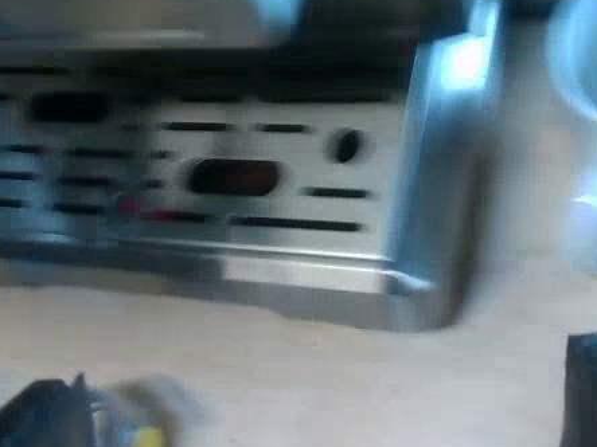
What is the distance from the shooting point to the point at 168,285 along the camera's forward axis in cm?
41.2

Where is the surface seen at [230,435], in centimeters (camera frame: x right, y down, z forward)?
(-3.4, 10.7, 41.3)

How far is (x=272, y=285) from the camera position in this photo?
0.377 m

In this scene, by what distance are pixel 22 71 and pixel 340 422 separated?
0.265m

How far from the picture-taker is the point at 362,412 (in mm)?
393

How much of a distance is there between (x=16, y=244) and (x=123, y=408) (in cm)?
10.2

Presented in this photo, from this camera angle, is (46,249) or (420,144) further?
(46,249)

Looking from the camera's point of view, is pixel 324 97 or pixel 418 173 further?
pixel 324 97

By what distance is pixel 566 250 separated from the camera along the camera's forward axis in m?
0.384

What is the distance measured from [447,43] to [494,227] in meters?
0.091

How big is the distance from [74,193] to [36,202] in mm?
23

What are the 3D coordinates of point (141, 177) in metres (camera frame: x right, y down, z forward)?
(-0.079, -0.023, 0.416)

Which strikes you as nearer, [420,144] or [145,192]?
[420,144]

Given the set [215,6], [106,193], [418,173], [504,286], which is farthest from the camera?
[106,193]

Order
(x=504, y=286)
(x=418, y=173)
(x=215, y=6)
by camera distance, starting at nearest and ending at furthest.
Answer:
(x=215, y=6) → (x=418, y=173) → (x=504, y=286)

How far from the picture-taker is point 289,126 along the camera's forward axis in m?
0.395

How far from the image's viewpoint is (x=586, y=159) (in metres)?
0.341

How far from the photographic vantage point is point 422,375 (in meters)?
0.389

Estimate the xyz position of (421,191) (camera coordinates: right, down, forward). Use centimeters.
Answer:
(5.4, -1.4, 36.1)

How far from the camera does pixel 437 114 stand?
1.218ft

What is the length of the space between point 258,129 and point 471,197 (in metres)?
0.107

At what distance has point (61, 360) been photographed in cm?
46.3

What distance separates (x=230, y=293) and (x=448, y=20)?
6.45 inches
